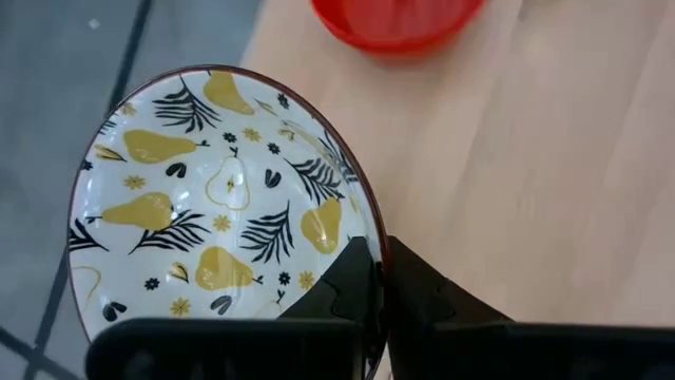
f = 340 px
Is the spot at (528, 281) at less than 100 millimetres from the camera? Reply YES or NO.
NO
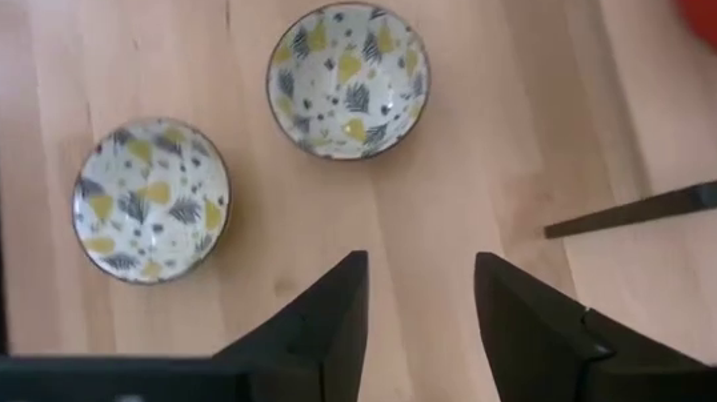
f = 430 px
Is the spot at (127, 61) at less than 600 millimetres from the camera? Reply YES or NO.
YES
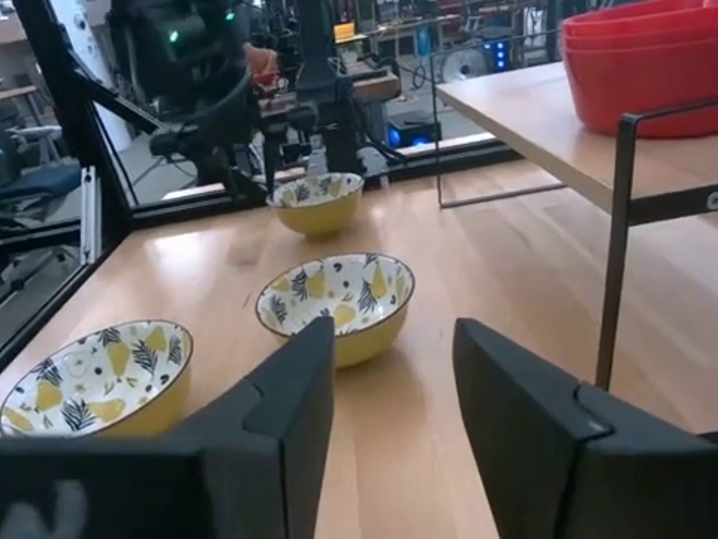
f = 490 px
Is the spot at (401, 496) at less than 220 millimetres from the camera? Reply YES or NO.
NO
